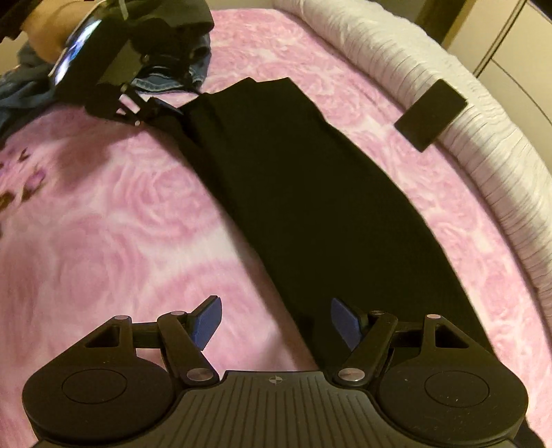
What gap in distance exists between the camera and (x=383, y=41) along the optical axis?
0.437 metres

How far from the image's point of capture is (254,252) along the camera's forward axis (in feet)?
0.771

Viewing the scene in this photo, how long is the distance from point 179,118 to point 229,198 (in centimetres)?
14.9

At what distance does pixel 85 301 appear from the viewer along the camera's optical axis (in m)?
0.178

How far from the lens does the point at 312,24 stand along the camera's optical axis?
57.9cm

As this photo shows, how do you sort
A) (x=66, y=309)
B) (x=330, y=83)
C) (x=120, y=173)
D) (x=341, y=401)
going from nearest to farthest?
(x=341, y=401), (x=66, y=309), (x=120, y=173), (x=330, y=83)

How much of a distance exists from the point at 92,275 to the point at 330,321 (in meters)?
0.217

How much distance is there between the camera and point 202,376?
2.27 inches

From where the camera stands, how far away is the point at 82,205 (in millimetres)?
217

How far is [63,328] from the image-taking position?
6.33 inches

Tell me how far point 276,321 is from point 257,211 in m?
0.107

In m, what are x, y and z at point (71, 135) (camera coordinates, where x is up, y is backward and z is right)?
(0.143, -0.258, -0.278)

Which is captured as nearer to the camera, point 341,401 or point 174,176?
point 341,401

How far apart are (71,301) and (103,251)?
0.058 metres

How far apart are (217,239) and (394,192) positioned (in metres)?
0.234

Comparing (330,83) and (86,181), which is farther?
(330,83)

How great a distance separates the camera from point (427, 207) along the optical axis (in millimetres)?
321

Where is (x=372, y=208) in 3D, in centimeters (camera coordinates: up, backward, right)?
(3.5, -28.7, 12.0)

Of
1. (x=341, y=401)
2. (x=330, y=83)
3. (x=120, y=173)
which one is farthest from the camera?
(x=330, y=83)

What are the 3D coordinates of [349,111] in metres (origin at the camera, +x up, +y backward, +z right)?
(0.221, -0.397, 0.137)

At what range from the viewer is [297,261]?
0.235m

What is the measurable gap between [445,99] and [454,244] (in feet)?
0.978

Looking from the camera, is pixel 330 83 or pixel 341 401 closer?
pixel 341 401
